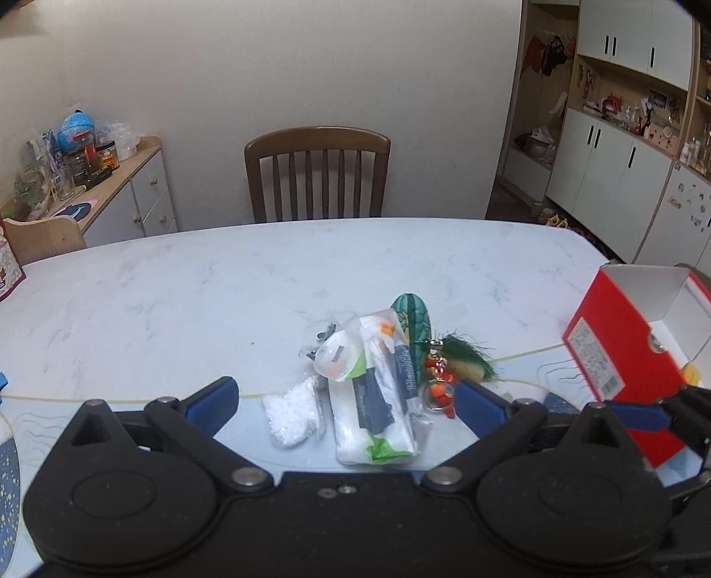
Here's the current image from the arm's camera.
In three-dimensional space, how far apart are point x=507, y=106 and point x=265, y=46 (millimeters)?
912 mm
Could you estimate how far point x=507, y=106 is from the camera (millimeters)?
1022 mm
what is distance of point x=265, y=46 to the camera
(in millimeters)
759 mm
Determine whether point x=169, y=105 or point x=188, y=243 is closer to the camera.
point x=188, y=243
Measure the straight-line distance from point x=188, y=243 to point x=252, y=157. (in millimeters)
531 mm
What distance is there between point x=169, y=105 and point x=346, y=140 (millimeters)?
594 mm
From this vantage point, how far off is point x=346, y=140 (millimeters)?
927 mm
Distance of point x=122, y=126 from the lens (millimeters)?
746 mm
